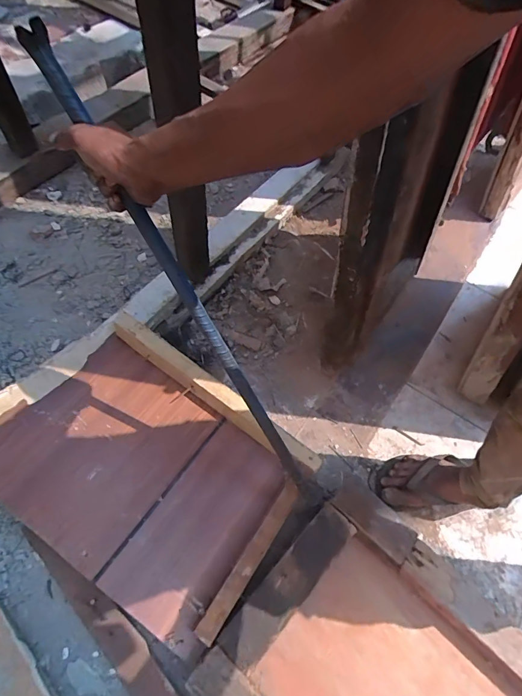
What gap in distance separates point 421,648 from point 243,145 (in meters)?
0.802

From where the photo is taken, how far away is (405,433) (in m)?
0.897

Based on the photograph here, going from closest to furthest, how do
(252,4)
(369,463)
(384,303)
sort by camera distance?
1. (369,463)
2. (384,303)
3. (252,4)

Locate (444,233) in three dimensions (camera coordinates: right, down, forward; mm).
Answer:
(565, -351, 1222)

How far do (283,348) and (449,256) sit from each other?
2.077 ft

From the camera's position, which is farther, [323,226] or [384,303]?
[323,226]

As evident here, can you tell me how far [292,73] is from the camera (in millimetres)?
319

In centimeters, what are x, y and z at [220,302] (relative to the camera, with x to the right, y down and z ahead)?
(-10.2, -11.4, 100.8)

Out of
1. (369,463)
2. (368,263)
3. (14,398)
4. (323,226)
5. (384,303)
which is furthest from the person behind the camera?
(323,226)

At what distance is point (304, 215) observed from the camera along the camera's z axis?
120.8 cm

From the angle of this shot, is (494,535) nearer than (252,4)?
Yes

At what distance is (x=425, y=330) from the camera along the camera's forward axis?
106.8 centimetres

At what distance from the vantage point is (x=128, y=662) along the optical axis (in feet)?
2.064

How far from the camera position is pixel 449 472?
815 millimetres

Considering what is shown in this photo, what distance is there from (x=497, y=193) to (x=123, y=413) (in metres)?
1.215

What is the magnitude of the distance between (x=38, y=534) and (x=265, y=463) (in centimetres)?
40.5

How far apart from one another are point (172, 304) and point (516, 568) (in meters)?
0.904

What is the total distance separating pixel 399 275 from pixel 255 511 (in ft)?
2.286

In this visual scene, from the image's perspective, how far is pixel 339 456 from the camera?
0.859 m

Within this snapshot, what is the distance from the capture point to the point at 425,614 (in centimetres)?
68.5

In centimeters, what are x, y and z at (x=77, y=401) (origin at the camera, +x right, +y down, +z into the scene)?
(-35.3, 10.4, 77.7)

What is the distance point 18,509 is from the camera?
66.3 cm
